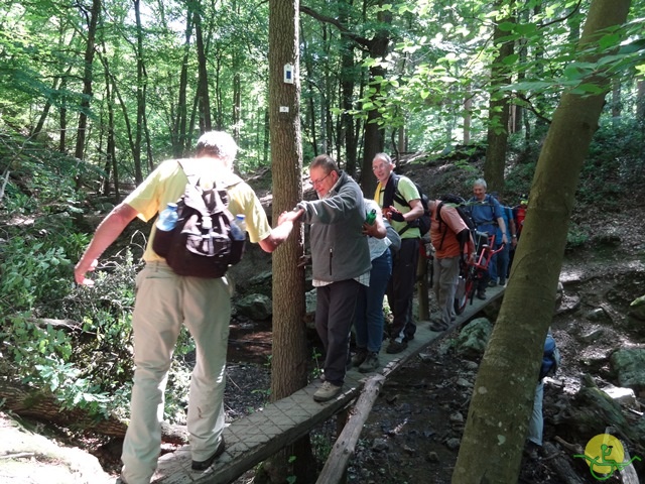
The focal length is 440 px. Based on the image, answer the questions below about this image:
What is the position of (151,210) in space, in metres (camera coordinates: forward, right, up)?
(2.50, -0.98, 0.18)

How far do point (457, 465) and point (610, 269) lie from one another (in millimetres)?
7912

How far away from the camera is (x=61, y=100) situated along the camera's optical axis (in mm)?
9523

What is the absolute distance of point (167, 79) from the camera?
728 inches

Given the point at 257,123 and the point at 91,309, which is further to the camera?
the point at 257,123

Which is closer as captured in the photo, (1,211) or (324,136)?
(1,211)

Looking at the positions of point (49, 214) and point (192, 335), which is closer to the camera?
point (192, 335)

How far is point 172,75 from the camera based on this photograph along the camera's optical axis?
18.8 m

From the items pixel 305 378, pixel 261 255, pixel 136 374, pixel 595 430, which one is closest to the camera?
pixel 136 374

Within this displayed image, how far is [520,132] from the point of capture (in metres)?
16.7

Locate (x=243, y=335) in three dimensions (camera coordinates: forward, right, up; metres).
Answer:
(9.37, -1.69, -1.99)

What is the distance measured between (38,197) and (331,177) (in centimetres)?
364

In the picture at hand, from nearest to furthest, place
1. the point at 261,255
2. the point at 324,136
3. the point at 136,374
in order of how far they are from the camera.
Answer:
the point at 136,374 < the point at 261,255 < the point at 324,136

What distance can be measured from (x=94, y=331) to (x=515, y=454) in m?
4.22

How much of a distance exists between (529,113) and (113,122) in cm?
1613

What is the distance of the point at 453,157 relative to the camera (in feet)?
53.6

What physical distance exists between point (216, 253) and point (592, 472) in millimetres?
4541

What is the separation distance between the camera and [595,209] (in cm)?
1126

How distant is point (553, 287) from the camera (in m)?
3.06

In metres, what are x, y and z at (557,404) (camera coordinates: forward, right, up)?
(5.61, 3.02, -2.09)

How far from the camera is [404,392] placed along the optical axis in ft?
21.0

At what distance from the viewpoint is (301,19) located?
15.3 meters

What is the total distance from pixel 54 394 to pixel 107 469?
0.98 meters
